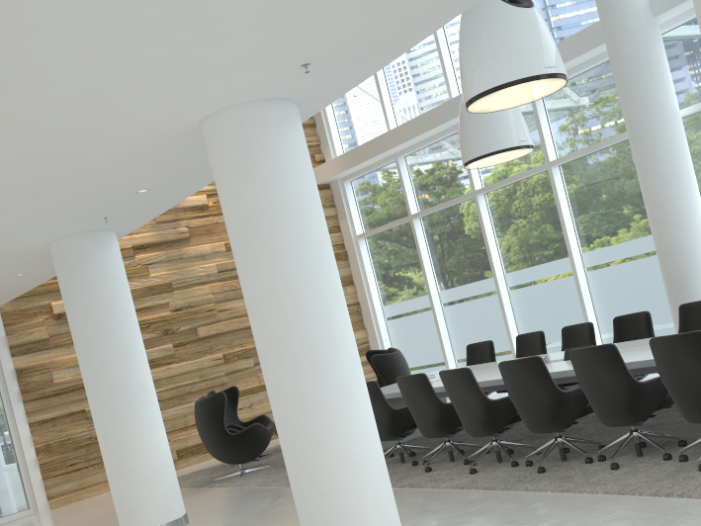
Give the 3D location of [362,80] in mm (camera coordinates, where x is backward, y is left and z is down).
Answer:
(-5849, -82, -1189)

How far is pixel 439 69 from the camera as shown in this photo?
568 inches

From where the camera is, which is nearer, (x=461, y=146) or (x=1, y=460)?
(x=461, y=146)

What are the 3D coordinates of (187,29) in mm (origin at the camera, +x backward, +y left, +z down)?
(-4292, 766, -1099)

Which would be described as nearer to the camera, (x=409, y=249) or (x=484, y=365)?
(x=484, y=365)

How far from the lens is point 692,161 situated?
433 inches

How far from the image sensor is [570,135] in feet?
41.1

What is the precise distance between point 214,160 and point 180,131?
1.26 feet

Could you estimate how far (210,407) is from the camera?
1133 cm

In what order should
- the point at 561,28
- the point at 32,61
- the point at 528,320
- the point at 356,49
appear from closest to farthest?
the point at 32,61, the point at 356,49, the point at 561,28, the point at 528,320

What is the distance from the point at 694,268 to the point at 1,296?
902 cm

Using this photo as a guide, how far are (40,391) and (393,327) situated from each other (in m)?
6.19

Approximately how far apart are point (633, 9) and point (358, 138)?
6.62 meters

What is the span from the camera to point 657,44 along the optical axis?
1049 cm

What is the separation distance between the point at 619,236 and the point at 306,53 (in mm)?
8112

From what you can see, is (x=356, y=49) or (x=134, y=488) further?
(x=134, y=488)

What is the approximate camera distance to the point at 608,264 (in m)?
12.3

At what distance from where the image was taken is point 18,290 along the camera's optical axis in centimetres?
1197

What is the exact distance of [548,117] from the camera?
1281 centimetres

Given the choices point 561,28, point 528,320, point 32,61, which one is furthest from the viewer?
point 528,320

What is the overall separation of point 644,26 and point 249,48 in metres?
7.19

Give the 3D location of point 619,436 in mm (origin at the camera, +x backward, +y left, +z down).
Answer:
(-7681, -2420, 1559)

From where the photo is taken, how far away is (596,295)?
1253 centimetres
